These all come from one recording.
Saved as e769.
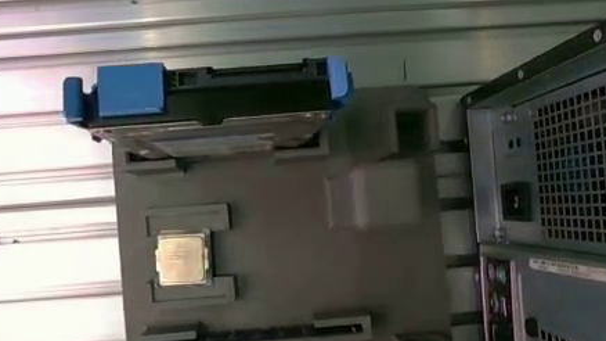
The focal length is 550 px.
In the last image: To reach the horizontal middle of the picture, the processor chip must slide right.
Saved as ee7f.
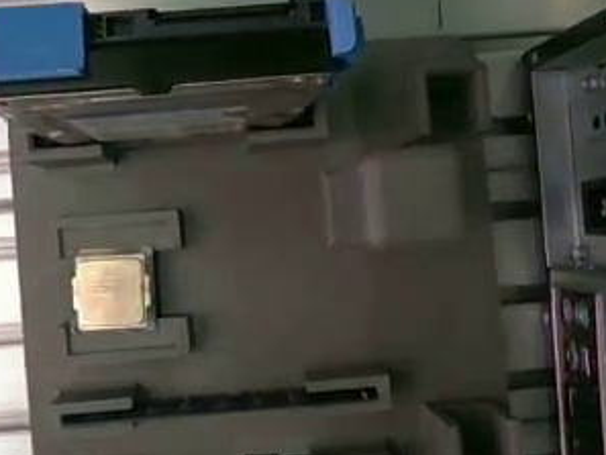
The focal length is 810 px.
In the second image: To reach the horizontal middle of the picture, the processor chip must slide right.
